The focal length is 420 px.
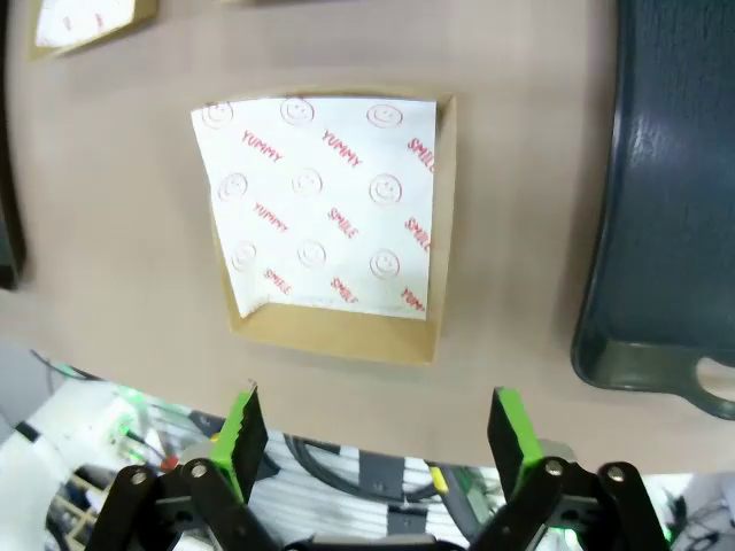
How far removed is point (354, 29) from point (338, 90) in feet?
0.12

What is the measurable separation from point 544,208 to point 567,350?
94 millimetres

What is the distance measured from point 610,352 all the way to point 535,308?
55 mm

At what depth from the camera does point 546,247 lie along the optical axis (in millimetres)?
220

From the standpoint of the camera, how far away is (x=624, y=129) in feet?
0.57

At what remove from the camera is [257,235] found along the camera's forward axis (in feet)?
0.81

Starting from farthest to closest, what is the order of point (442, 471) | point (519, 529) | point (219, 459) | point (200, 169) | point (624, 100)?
point (442, 471), point (200, 169), point (624, 100), point (219, 459), point (519, 529)

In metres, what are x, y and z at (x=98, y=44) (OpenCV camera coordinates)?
(-0.200, -0.179, 0.224)

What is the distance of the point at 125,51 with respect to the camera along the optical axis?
0.22 metres

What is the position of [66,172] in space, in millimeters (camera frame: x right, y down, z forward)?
(-255, -95, 276)

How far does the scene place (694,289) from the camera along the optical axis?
0.20 metres

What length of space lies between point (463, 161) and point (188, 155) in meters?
0.17

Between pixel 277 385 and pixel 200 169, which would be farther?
pixel 277 385

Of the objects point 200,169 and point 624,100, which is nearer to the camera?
point 624,100

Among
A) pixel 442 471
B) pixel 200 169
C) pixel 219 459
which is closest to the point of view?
pixel 219 459

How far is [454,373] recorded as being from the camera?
0.27 metres

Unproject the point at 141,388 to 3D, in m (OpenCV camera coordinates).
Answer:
(-0.222, 0.101, 0.358)

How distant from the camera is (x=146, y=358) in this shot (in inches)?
13.25

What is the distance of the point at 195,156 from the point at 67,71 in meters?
0.16

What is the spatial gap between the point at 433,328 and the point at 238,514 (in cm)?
17.7

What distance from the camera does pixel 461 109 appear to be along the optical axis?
0.20 metres

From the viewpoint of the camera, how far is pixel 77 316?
343 mm

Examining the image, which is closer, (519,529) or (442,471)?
(519,529)
